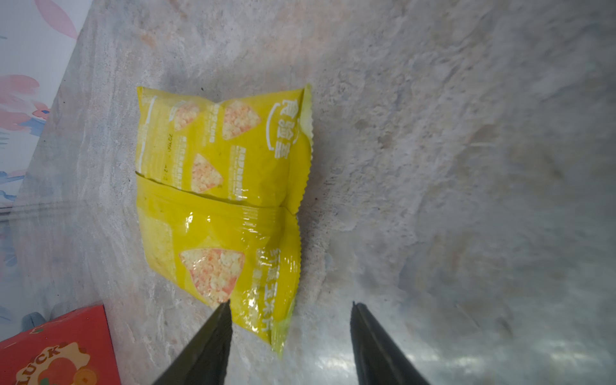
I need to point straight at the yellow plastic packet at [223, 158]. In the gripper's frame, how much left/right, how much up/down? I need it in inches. The sideways and vertical offset from the gripper's axis to the yellow plastic packet at [223, 158] is 1.2 in to the left and 2.2 in up.
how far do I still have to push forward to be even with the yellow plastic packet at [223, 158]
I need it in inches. The approach-axis offset between the TCP and the yellow plastic packet at [223, 158] is 1.5 in.
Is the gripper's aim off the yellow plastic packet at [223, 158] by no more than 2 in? No.
